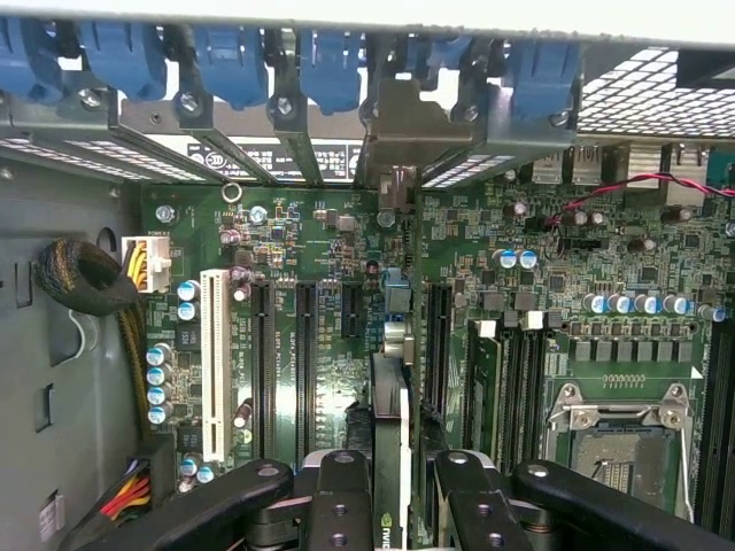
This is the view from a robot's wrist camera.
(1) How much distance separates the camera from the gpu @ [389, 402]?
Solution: 5.6 in.
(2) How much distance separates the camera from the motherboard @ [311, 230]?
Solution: 8.2 in.
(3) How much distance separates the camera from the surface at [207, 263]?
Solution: 8.1 in.
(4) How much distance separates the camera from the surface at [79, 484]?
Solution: 6.7 in.
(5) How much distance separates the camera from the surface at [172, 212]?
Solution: 8.0 in.
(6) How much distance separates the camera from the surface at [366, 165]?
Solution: 5.8 in.
